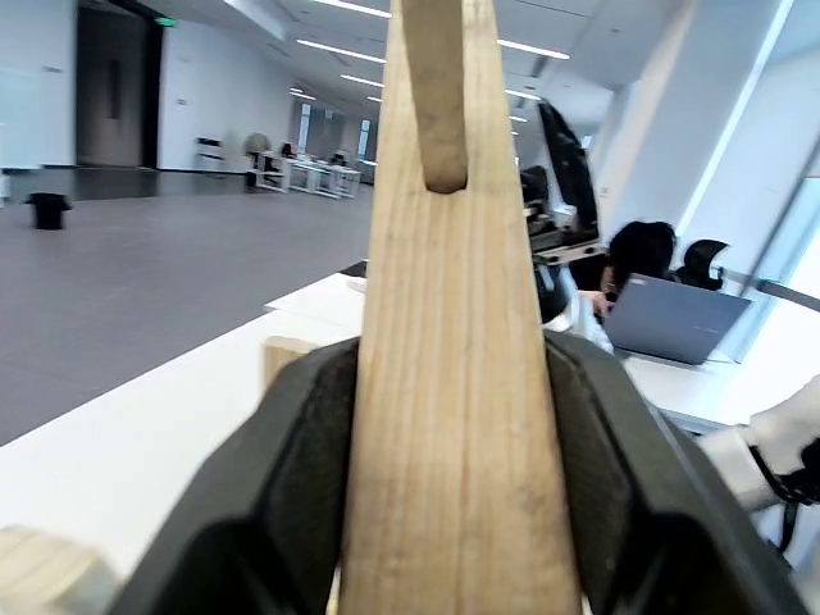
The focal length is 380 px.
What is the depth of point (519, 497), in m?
0.070
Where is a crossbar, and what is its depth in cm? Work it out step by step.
Position in the image: (436, 91)
Endpoints: (413, 97), (462, 95)
Span in pixels = √((462 − 413)² + (97 − 95)²) = 49 px
Real span ≈ 1.1 cm
Distance = focal length × real span / span in pixels = 380 × 1.1 / 49 = 8.5 cm
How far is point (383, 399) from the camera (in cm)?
7.9
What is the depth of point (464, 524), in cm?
7.0
